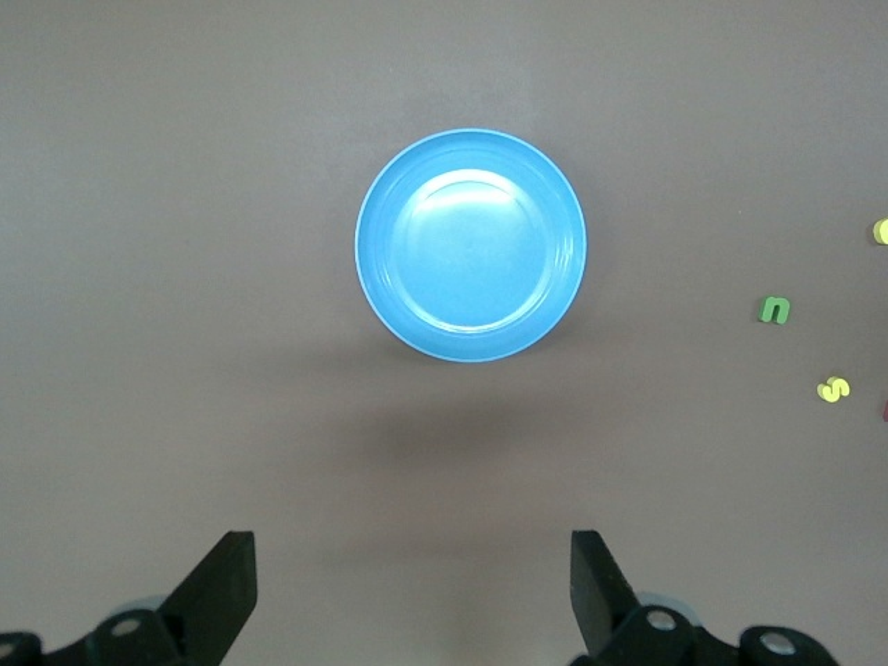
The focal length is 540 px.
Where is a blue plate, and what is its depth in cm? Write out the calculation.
Location: (469, 236)
Edge pixels: (471, 129), (471, 361)
Apparent span = 361 − 129 = 232 px
Physical span ≈ 19.6 cm
Depth = focal length × physical span ÷ apparent span = 540 × 19.6 ÷ 232 = 45.6 cm
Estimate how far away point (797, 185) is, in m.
0.474
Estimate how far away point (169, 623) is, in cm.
11.1
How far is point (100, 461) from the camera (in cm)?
52.1
